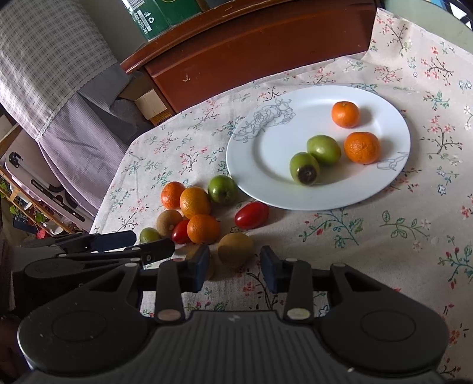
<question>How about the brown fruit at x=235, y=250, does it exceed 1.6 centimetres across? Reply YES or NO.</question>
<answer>YES</answer>
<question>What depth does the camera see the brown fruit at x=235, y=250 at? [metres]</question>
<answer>~0.160 metres</answer>
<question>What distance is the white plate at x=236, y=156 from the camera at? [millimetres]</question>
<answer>~245 millimetres</answer>
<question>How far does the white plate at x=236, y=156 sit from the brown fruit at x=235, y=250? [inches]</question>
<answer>~4.7 inches</answer>
